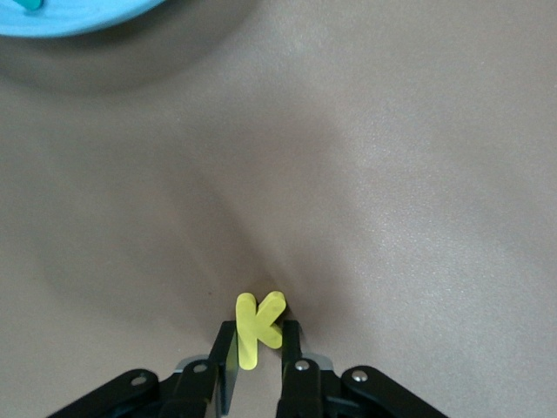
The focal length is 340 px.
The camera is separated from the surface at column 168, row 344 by 159 mm.
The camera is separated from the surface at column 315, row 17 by 138 mm.
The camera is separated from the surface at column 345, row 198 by 145 mm.
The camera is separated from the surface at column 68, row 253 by 158 mm.
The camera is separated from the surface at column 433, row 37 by 135 mm.
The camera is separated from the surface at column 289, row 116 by 143 mm.
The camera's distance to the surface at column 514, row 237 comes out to 141 mm.
